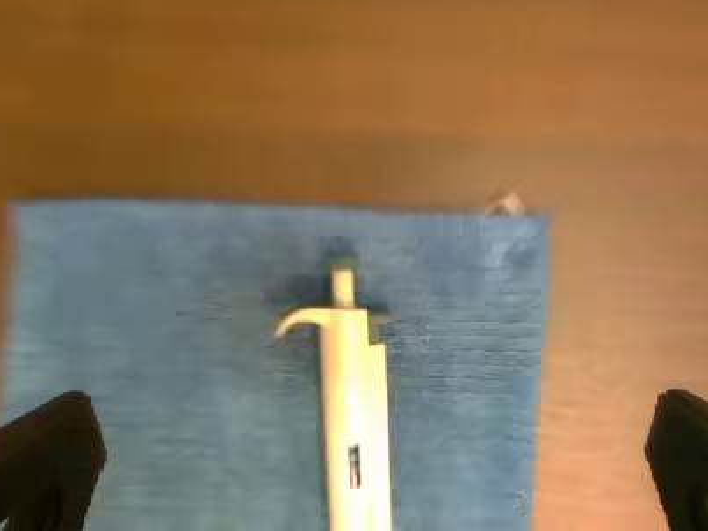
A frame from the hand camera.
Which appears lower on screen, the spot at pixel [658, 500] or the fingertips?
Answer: the spot at pixel [658, 500]
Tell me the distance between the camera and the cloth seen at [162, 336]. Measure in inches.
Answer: 11.8 inches
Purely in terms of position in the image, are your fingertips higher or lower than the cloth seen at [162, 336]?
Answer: lower
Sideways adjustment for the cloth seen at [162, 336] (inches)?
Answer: left: 4.5 inches
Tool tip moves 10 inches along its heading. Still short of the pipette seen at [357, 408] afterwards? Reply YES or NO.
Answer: NO
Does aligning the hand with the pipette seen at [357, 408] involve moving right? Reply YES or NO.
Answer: NO
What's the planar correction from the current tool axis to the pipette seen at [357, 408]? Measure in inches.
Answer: left: 0.4 inches, down: 4.9 inches
